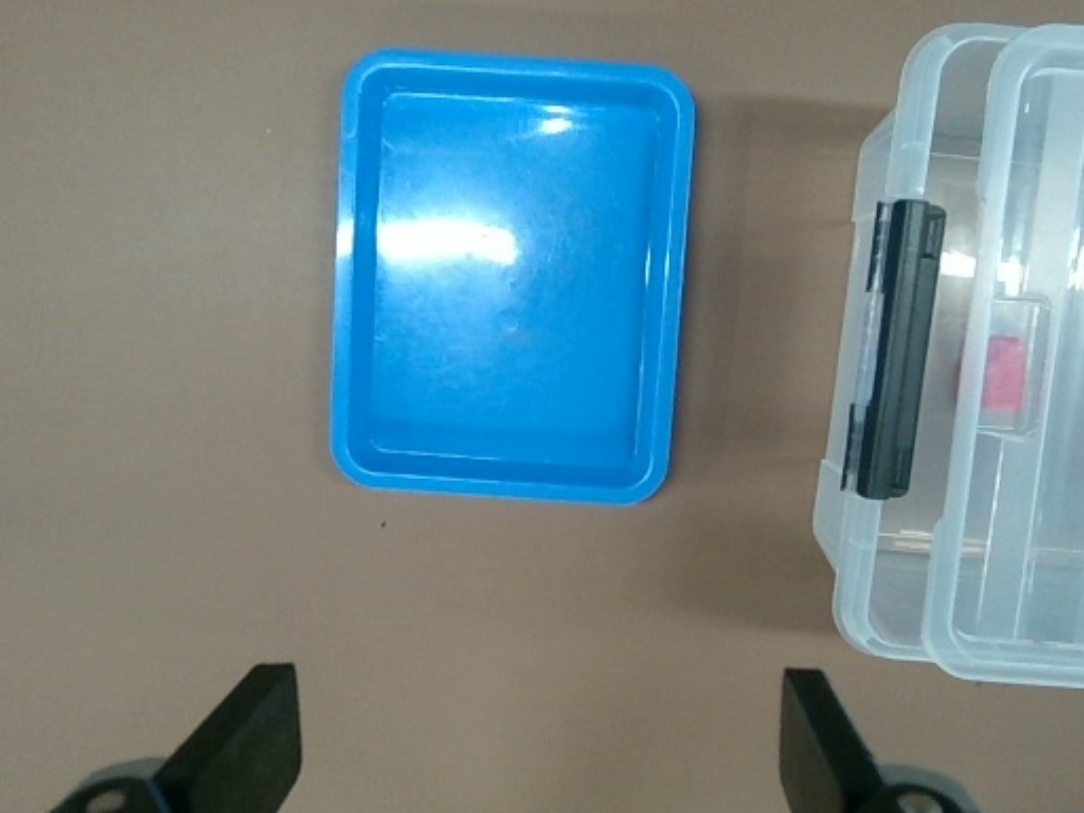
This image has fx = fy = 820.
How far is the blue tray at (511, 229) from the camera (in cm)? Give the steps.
Actual size ≈ 32.7 cm
Opposite edges: (494, 493), (521, 60)
Apparent size = √((521 − 494)² + (493 − 60)²) = 434 px
Depth = focal length × actual size / apparent size = 820 × 32.7 / 434 = 61.8 cm
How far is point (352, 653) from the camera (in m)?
0.687
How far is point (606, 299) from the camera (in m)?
0.652
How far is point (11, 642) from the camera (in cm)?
68.5
